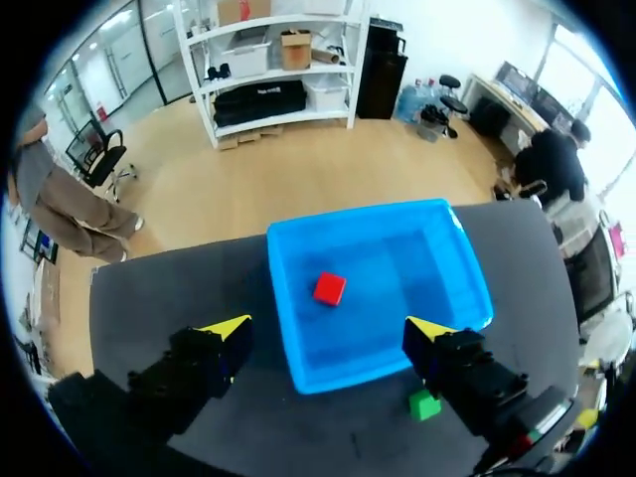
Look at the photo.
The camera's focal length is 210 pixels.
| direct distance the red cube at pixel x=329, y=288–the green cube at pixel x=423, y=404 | 18.4 centimetres. |
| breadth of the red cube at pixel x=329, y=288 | 3.0 centimetres. |
